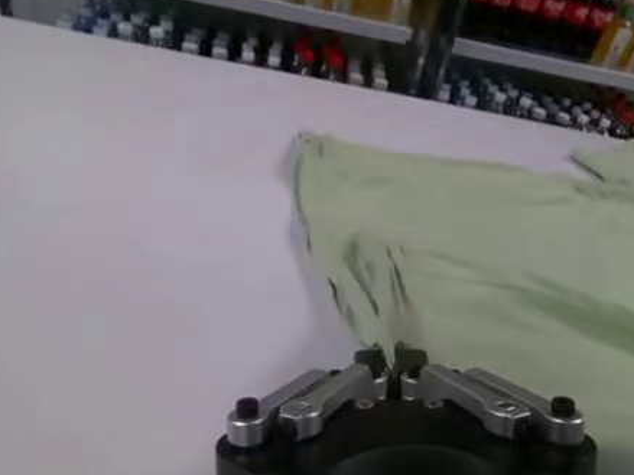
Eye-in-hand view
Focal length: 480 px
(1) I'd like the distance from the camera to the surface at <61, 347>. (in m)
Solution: 0.239 m.
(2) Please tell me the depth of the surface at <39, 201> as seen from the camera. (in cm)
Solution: 31.9 cm.
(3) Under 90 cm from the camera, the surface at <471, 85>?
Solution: No.
